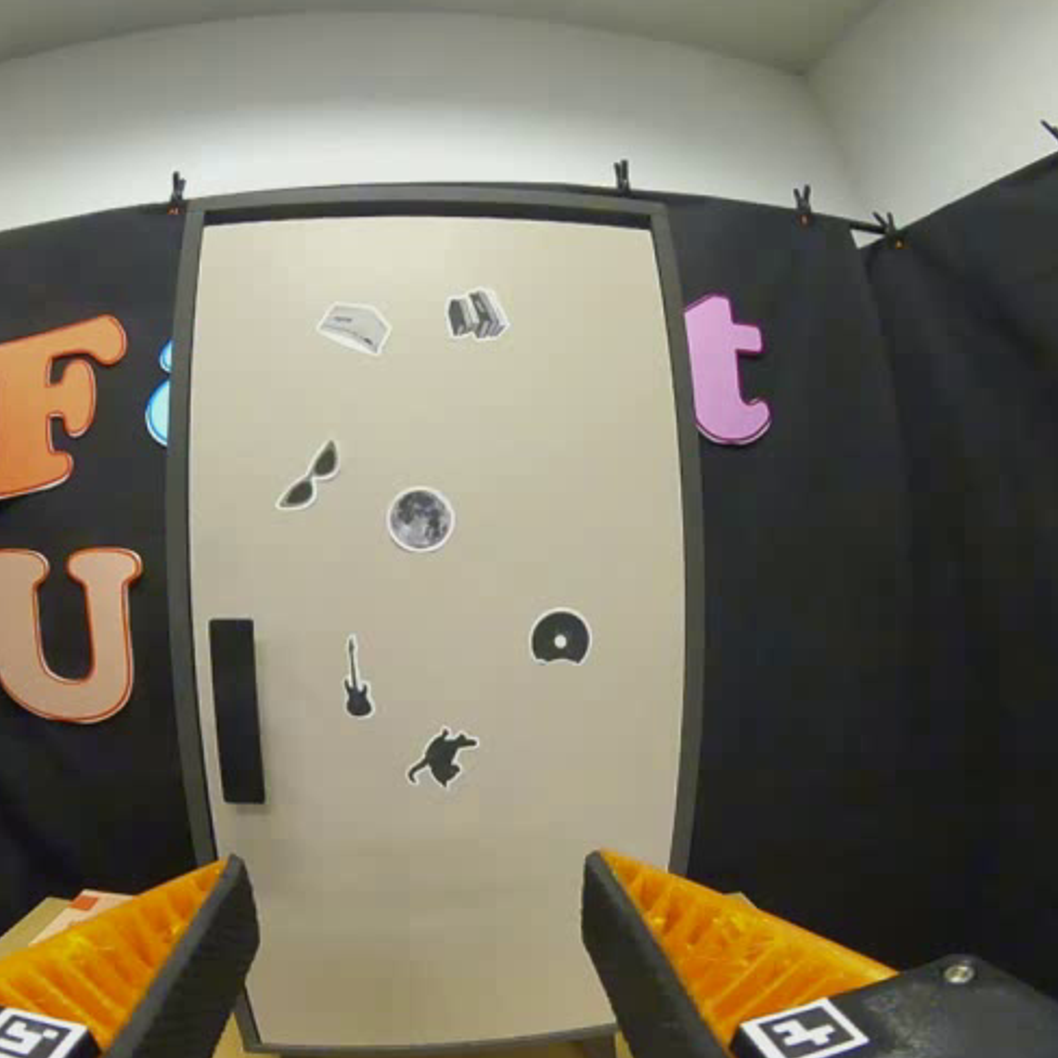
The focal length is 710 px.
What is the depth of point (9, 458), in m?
1.020
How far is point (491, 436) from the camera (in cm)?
47.7
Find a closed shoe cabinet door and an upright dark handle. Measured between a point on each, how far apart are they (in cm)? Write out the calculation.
Closed shoe cabinet door: at (443, 631), depth ≈ 47.8 cm
Upright dark handle: at (237, 710), depth ≈ 46.6 cm
Gap in the image plane ≈ 15.3 cm
Depth gap = 47.8 - 46.6 = 1.2 cm
Distance = √(gap in the image plane² + depth gap²) = √(15.3² + 1.2²) = 15.3 cm
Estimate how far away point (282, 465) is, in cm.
47.4
